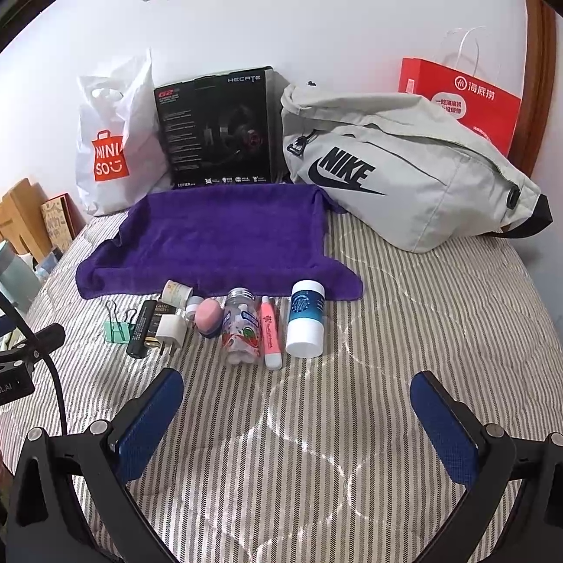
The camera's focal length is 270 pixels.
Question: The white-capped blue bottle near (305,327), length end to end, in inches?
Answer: Looks like 3.2 inches.

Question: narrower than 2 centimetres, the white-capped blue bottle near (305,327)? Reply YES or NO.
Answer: NO

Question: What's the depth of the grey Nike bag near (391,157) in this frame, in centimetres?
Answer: 30.0 centimetres, roughly.

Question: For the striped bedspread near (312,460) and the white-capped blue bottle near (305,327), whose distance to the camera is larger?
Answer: Probably the white-capped blue bottle.

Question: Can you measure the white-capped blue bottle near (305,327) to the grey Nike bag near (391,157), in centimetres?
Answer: About 24.6 centimetres apart.

